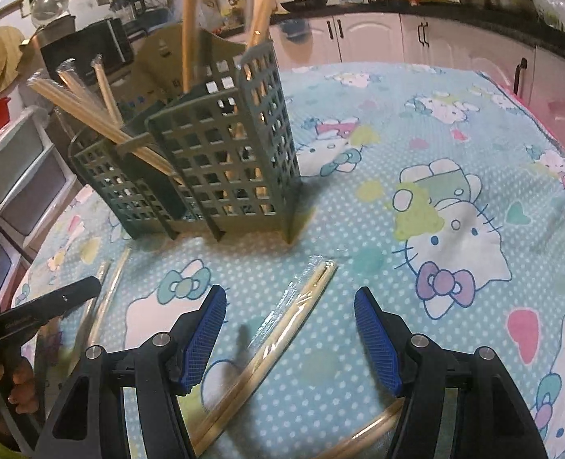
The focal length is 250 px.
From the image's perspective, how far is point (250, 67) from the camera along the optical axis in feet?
0.343

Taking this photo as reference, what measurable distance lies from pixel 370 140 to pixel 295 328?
0.193m

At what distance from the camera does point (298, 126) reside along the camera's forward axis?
0.921 ft

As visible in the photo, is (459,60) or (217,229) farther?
(459,60)

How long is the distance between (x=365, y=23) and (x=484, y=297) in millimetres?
1599

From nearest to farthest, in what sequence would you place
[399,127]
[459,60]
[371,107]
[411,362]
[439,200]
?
1. [411,362]
2. [439,200]
3. [399,127]
4. [371,107]
5. [459,60]

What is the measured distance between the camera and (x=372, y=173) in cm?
19.3

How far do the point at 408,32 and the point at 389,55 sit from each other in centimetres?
23.9

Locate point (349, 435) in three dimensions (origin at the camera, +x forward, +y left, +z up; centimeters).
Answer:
(8.4, -3.0, -9.7)

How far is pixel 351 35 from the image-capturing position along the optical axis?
1.110 metres

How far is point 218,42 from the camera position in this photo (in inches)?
5.37

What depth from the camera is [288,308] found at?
0.453 ft

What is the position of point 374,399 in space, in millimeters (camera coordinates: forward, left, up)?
(93, -44, -82)

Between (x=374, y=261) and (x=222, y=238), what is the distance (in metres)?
0.113

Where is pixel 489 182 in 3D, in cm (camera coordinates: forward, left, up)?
(14.9, -17.1, 3.9)

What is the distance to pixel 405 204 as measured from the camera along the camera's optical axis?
16.3cm

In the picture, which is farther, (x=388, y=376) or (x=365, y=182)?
(x=365, y=182)

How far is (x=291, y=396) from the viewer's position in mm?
104

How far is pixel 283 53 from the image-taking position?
1.292m

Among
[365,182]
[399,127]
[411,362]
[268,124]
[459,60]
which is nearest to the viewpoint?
[411,362]

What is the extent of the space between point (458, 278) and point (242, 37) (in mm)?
1735

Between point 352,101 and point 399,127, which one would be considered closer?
point 399,127

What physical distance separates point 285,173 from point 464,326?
0.148 m
